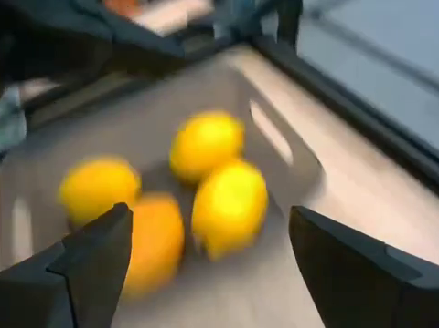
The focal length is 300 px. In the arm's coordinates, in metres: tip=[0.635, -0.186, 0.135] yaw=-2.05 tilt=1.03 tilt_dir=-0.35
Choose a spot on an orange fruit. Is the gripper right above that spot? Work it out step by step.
Orange fruit: at (154, 242)
Where the gripper would land: (241, 297)
Error right in the image ~ -0.047 m
Error up in the image ~ 0.022 m
Image right, in the arm's axes = (cos(yaw), sin(yaw)) = (cos(-2.05), sin(-2.05)) = (-0.461, -0.887)
Image up, in the arm's axes = (-sin(yaw), cos(yaw)) = (0.887, -0.461)
Move = error right * image right + error up * image up = -0.047 * (-0.461, -0.887) + 0.022 * (0.887, -0.461) = (0.041, 0.032) m
Target = tip + move = (0.635, -0.186) + (0.041, 0.032) = (0.676, -0.154) m
Length of the move = sqrt(0.041**2 + 0.032**2) = 0.052 m
Lined up (within 0.02 m)? 0.052 >= 0.02, so no
